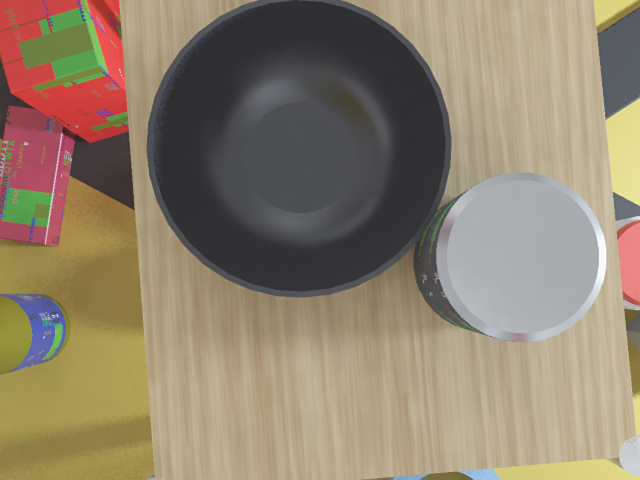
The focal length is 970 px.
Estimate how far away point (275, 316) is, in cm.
52.8
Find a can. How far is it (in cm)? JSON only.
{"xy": [512, 258], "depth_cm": 42.0}
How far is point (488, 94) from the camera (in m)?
0.534
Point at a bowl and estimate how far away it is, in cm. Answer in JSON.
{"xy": [299, 146], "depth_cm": 52.8}
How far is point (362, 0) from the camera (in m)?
0.536
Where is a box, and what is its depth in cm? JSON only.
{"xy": [34, 176], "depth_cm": 82.3}
